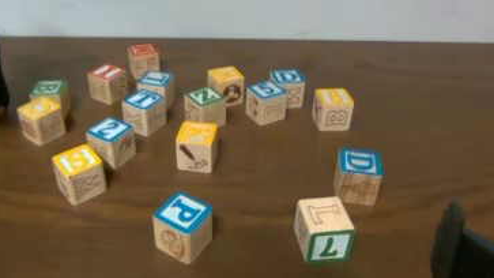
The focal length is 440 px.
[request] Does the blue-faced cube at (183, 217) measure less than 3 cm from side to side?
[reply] No.
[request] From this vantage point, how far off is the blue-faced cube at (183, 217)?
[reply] I'd say 288 mm.
